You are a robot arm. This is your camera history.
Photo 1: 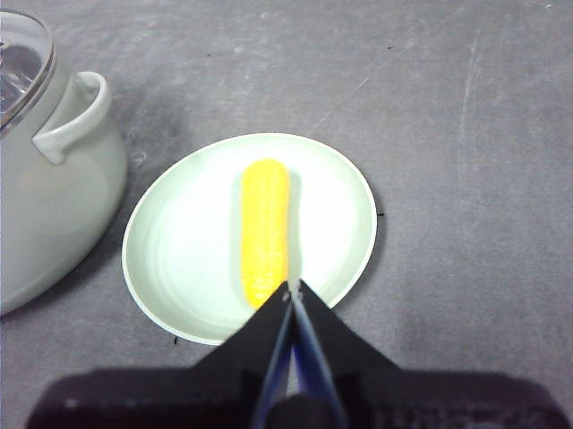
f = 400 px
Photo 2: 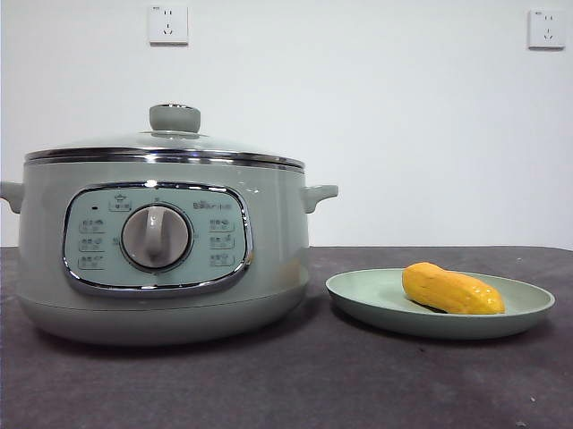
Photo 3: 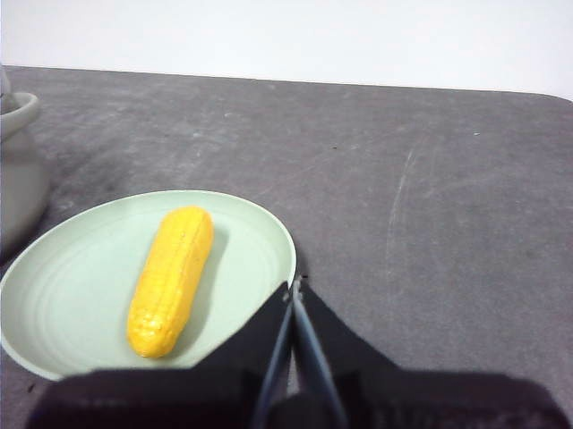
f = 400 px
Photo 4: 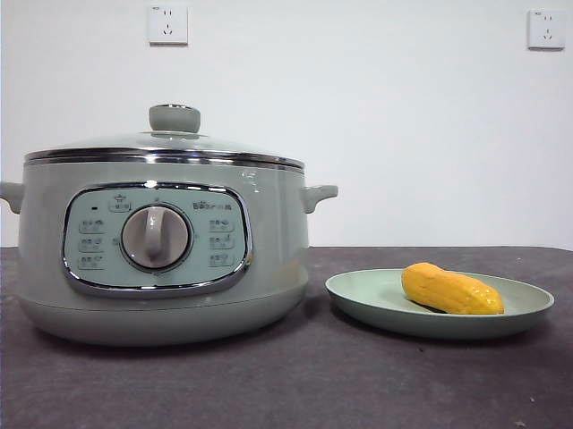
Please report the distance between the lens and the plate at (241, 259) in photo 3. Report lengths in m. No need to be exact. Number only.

0.33

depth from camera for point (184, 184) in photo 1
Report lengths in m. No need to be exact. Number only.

0.37

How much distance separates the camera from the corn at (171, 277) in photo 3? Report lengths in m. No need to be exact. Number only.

0.26

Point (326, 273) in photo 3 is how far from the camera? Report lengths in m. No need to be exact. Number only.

0.32

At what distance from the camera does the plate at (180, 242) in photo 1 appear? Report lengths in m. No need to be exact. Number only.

0.34

